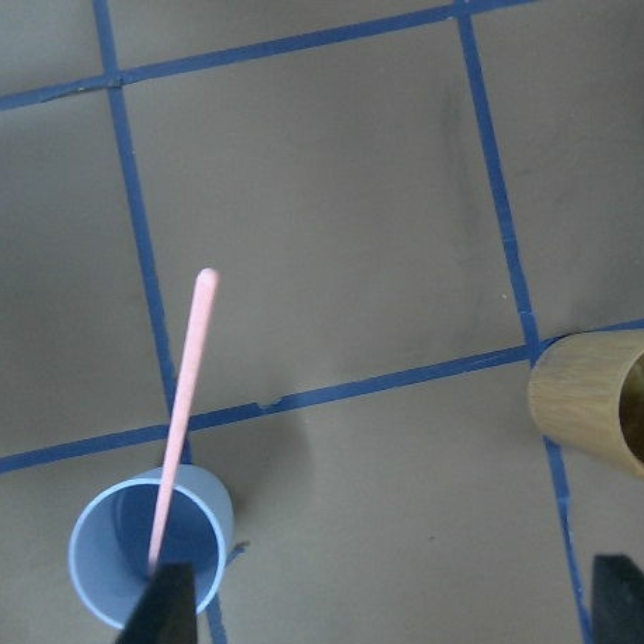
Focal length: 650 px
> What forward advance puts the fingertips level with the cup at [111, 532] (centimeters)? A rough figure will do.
20
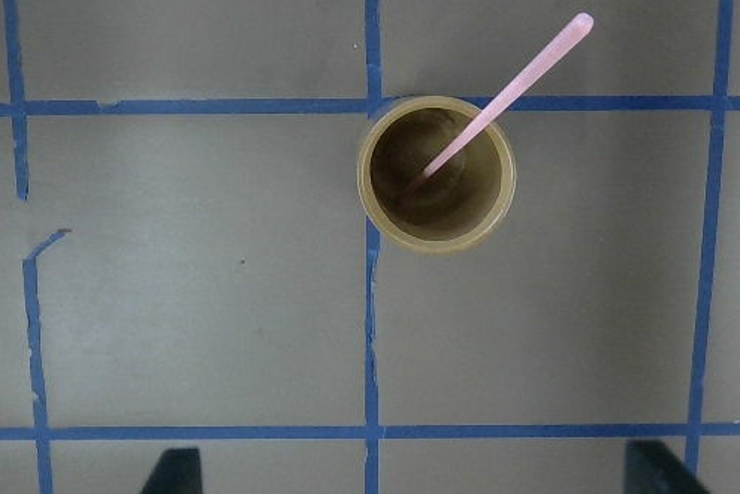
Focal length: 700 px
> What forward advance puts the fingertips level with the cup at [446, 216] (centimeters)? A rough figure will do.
28
